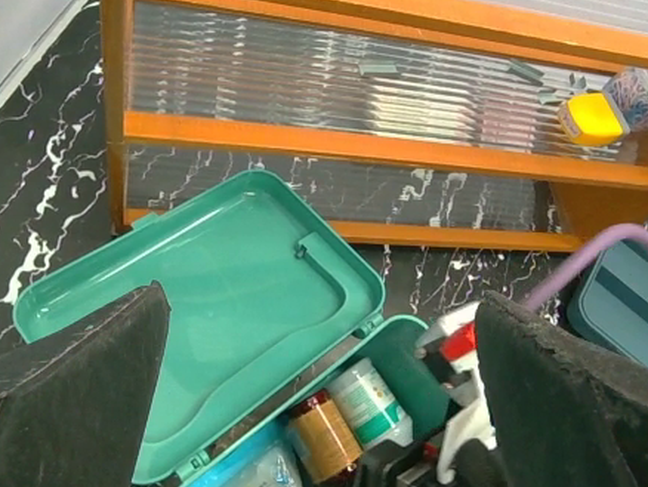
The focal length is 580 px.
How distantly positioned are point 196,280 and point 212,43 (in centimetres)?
16.5

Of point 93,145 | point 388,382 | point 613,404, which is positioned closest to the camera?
point 613,404

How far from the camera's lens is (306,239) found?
0.445 metres

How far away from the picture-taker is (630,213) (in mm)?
560

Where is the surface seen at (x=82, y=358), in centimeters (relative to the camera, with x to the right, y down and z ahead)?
(-4.2, 2.0, 10.0)

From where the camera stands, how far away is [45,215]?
19.05 inches

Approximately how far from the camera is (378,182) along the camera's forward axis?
1.972 feet

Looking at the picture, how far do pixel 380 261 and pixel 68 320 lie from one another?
0.948 feet

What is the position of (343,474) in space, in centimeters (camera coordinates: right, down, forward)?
(1.5, 16.9, 42.8)

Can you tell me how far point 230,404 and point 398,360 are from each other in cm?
14.7

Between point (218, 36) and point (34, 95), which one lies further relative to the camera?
point (34, 95)

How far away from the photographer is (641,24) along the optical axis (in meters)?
0.357

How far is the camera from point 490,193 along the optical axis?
2.106 feet

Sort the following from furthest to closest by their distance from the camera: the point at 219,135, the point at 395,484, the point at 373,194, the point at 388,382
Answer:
1. the point at 373,194
2. the point at 388,382
3. the point at 219,135
4. the point at 395,484

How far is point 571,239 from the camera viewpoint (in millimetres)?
623

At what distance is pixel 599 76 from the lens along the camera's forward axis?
1.620ft

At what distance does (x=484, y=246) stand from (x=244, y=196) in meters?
0.262

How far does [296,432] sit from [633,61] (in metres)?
0.337

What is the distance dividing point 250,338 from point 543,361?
318mm

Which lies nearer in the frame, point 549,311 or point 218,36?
point 218,36

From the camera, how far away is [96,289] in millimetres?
407

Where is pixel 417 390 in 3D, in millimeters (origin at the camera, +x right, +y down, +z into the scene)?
(73, 113, 452)

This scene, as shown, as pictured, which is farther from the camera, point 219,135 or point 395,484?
point 219,135
